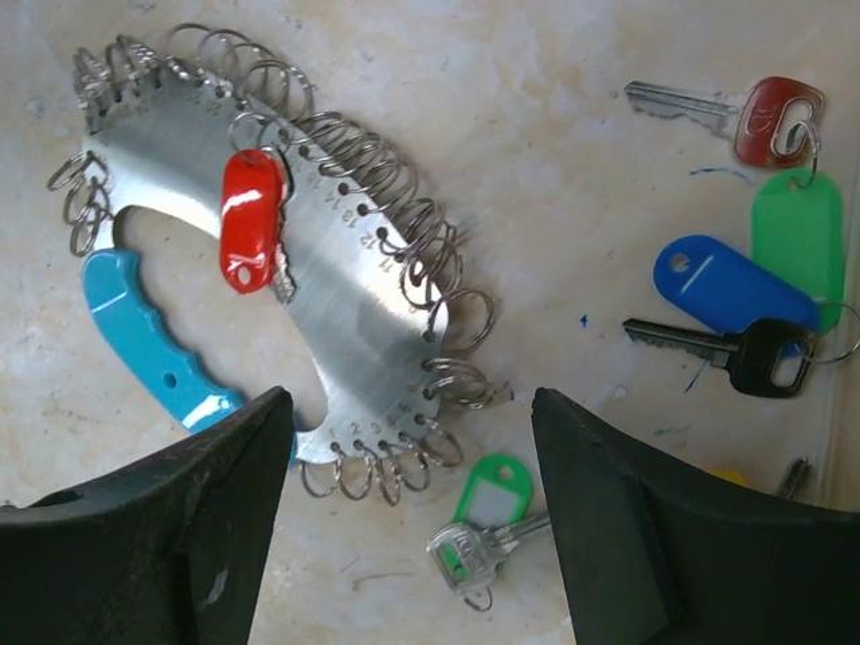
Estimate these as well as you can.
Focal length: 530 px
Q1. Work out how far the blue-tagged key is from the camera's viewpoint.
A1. about 5.9 in

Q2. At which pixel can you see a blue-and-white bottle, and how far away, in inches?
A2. This photo doesn't show any blue-and-white bottle.

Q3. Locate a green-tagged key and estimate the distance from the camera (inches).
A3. (477,518), 7.3 in

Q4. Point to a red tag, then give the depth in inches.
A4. (249,215), 7.0 in

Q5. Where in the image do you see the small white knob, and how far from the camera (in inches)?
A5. This image doesn't seem to have a small white knob in it.

